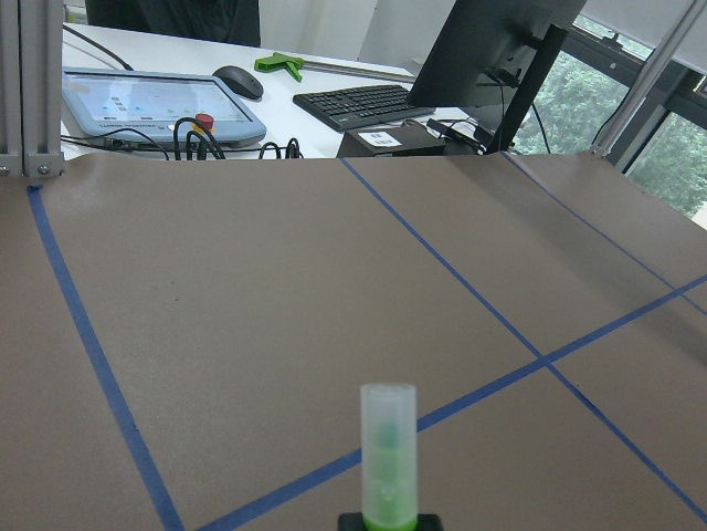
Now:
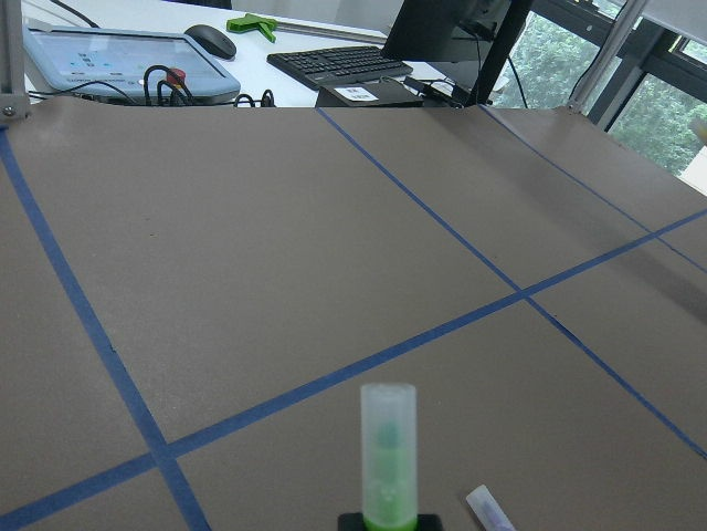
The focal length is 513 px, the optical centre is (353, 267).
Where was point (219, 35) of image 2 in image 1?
[247, 76]
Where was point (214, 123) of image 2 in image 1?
[241, 177]
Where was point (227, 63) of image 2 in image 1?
[254, 104]
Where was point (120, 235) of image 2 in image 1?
[147, 301]
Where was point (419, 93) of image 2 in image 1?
[441, 135]
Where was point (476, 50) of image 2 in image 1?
[500, 95]
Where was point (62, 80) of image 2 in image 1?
[95, 125]
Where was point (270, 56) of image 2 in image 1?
[295, 97]
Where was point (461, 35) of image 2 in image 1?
[485, 82]
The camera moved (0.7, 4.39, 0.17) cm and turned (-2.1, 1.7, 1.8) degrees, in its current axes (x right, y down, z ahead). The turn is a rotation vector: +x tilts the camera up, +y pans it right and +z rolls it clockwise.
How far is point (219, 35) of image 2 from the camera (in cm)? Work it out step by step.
Match in image 1: (247, 76)
Lens distortion: small
Corrected for the turn = (247, 76) rotated by (2.1, -1.7, -1.8) degrees = (223, 57)
Parallax in y = 57 - 35 = 22 px
Pixels from centre = 57 - 267 = -210 px
Depth = (focal length × move down - pixels from centre × move ahead) / parallax = (513 × 4.39 - (-210) × 0.17) / 22 = (2252.07 - (-35.7)) / 22 = 2287.77 / 22 = 104.0 cm
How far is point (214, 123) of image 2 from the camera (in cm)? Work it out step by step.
Match in image 1: (241, 177)
Lens distortion: small
Corrected for the turn = (241, 177) rotated by (2.1, -1.7, -1.8) degrees = (221, 161)
Parallax in y = 161 - 123 = 38 px
Pixels from centre = 161 - 267 = -106 px
Depth = (focal length × move down - pixels from centre × move ahead) / parallax = (513 × 4.39 - (-106) × 0.17) / 38 = (2252.07 - (-18.02)) / 38 = 2270.09 / 38 = 59.7 cm
